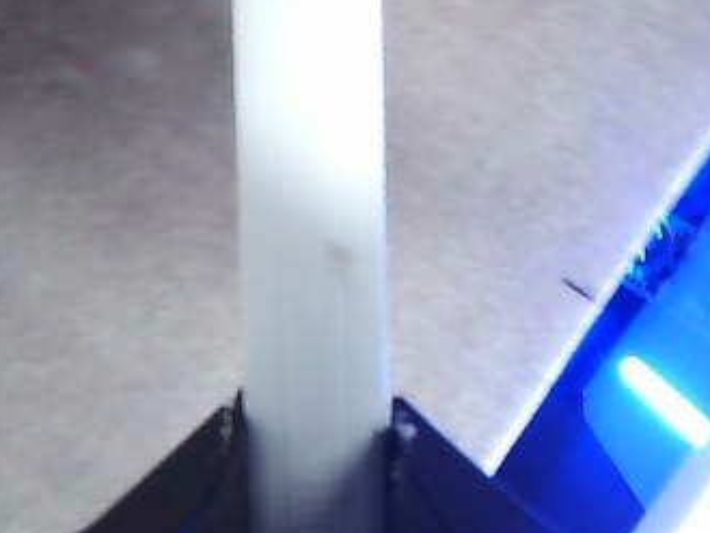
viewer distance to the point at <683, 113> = 10.0in
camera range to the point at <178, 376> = 10.2in
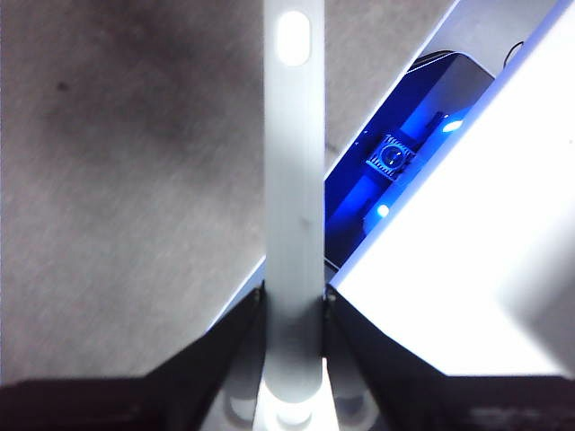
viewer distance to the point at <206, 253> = 10.0in
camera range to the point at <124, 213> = 9.8in
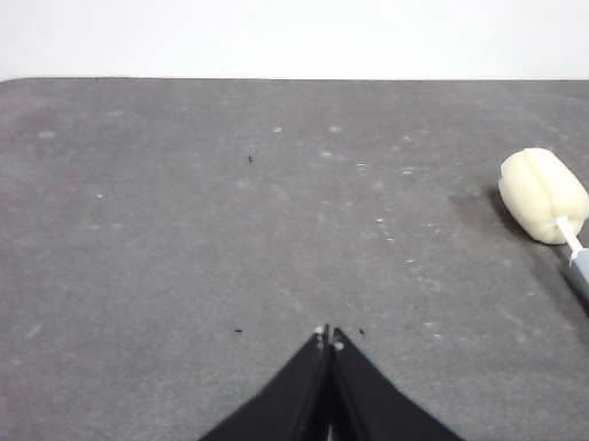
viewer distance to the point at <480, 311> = 12.5in
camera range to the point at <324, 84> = 28.5in
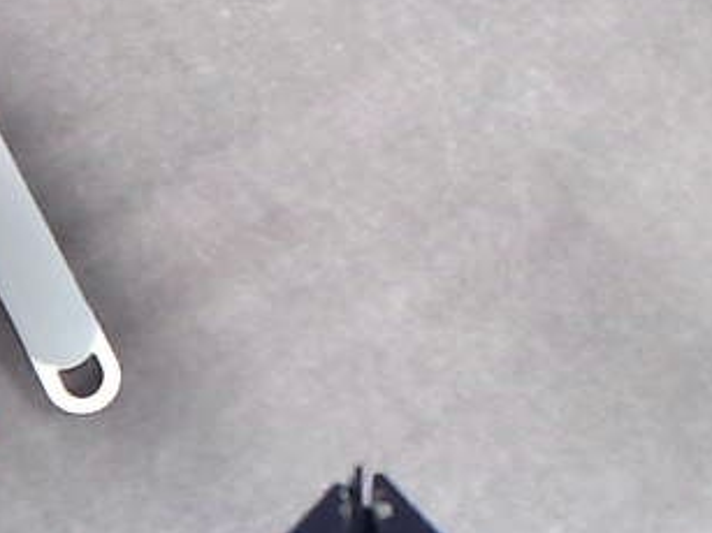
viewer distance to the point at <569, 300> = 12.7in
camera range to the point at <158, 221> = 11.7in
